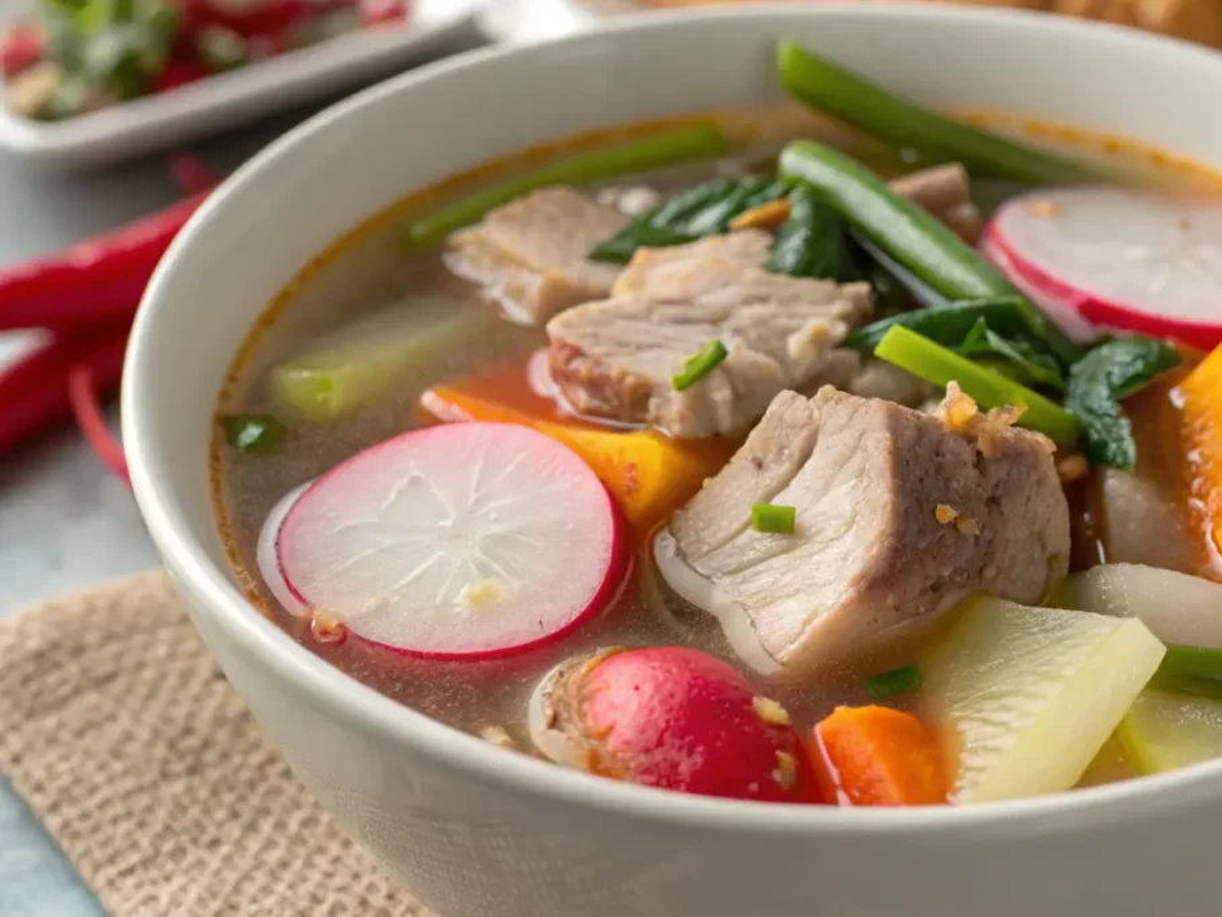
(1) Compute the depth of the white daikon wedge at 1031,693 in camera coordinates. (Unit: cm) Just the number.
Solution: 23.9
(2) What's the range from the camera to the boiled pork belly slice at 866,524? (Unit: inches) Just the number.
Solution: 10.0
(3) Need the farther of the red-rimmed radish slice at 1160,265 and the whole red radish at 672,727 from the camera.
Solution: red-rimmed radish slice
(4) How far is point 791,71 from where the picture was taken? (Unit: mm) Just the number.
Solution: 342
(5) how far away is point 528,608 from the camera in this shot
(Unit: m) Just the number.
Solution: 0.260
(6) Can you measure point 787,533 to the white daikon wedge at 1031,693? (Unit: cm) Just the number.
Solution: 3.7
